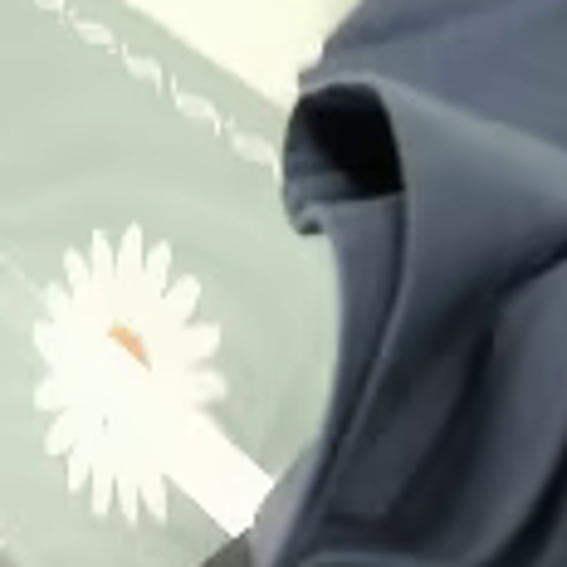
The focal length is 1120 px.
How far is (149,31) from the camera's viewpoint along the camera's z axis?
1.553 feet

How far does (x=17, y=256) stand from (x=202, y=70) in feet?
0.49

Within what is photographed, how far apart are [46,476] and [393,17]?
28.2 centimetres

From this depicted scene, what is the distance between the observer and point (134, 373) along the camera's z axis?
488 millimetres

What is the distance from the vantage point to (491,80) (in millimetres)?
344

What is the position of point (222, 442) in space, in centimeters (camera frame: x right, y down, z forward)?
(-2.5, 6.5, 45.3)

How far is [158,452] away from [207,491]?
32mm

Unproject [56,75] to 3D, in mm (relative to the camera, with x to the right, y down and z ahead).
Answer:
(-104, -95, 516)

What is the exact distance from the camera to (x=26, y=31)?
1.737ft

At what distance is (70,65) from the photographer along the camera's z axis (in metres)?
0.51

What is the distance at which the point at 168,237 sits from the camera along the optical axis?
0.47 m

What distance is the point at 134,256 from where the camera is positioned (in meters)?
0.48

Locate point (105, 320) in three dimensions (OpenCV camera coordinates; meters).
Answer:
(-0.080, 0.016, 0.499)

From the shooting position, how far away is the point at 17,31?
1.751 ft

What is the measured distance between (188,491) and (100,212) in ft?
0.43

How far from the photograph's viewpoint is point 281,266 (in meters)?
0.43

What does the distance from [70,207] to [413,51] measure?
0.675 ft

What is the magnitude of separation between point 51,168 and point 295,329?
164mm
